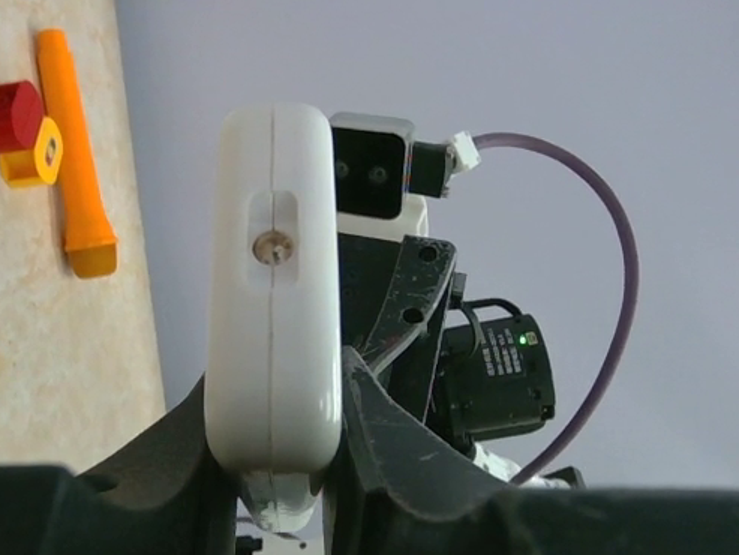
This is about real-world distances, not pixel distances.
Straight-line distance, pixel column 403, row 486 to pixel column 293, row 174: 0.045 meters.
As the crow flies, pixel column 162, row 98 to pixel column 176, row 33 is 0.091 meters.
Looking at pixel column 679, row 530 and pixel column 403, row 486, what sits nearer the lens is pixel column 679, row 530.
